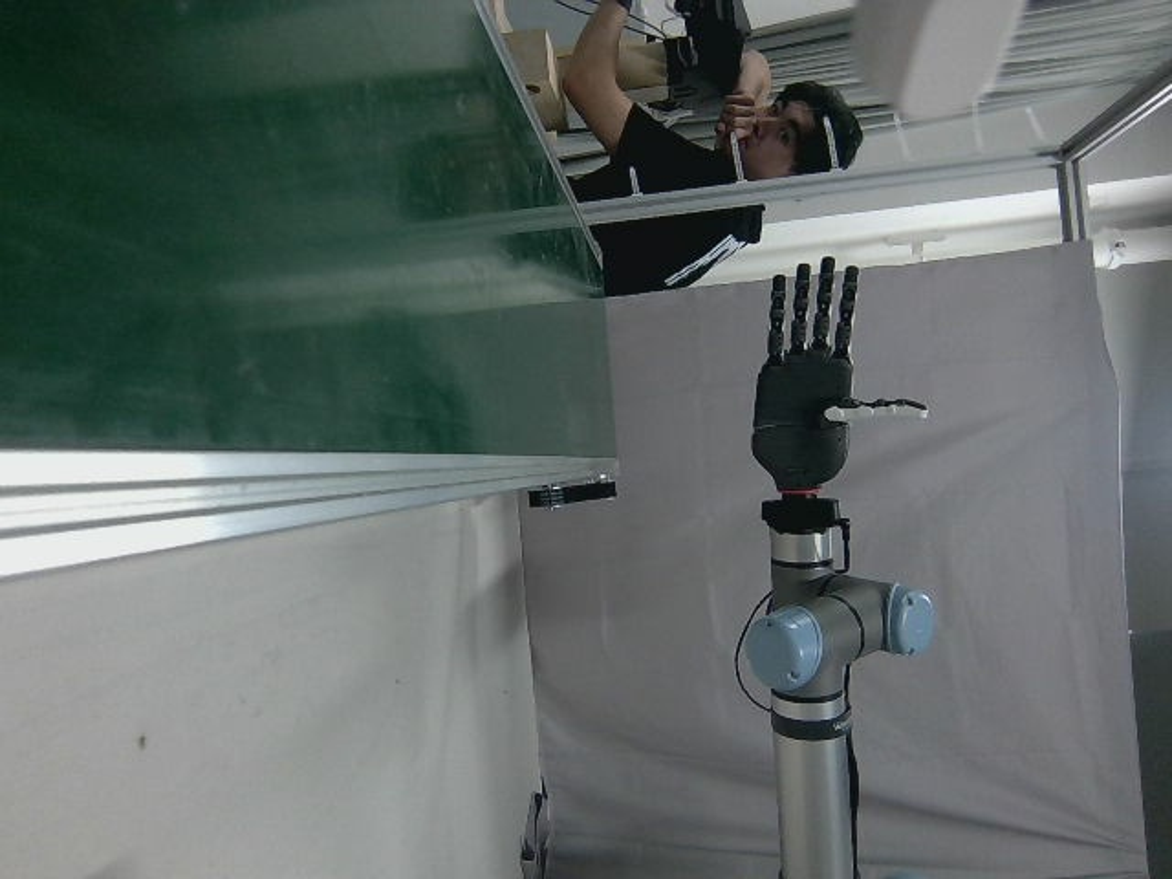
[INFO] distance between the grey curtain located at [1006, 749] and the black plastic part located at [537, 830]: 735 millimetres
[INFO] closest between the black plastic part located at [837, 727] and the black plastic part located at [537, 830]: the black plastic part located at [837, 727]
